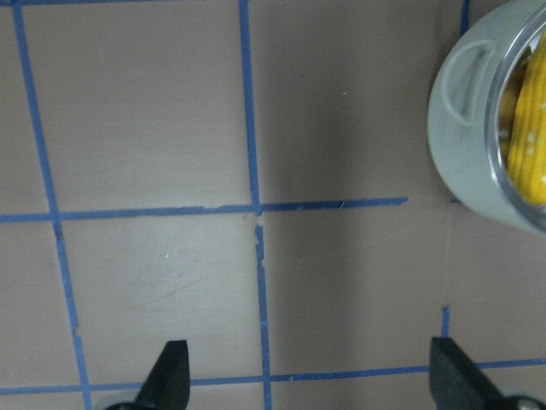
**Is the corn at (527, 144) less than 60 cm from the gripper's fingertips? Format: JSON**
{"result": true}

